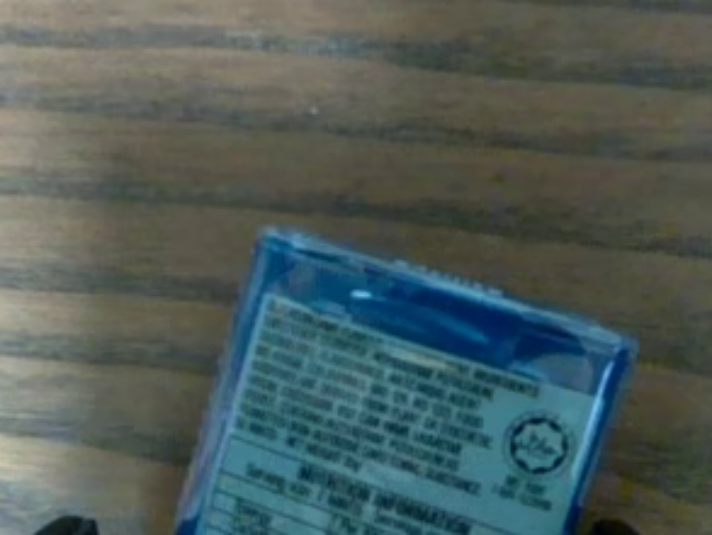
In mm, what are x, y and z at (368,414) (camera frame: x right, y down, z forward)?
(1, 14, 77)

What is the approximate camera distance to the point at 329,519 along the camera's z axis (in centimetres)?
7.8

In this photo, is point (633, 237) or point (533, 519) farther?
point (633, 237)

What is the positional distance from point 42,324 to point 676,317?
82 mm

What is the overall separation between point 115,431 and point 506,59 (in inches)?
2.77

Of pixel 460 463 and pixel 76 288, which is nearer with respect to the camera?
pixel 460 463

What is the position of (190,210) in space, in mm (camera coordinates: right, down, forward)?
(-22, -7, 103)

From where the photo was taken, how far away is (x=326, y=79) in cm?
10.0

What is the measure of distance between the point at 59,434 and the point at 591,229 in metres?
0.07

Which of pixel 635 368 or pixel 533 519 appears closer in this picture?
pixel 533 519

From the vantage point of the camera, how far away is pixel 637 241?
9.6cm

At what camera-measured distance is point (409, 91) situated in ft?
0.33

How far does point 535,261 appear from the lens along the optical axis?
0.320ft

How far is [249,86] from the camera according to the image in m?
0.10

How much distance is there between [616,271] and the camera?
9.6 centimetres

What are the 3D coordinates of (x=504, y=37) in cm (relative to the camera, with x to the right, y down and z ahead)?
(1.8, -2.8, 9.7)

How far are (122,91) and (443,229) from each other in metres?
0.05

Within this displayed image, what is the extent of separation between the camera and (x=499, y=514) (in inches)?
2.98

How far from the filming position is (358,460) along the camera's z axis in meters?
0.08

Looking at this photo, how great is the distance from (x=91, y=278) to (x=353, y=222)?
0.04m
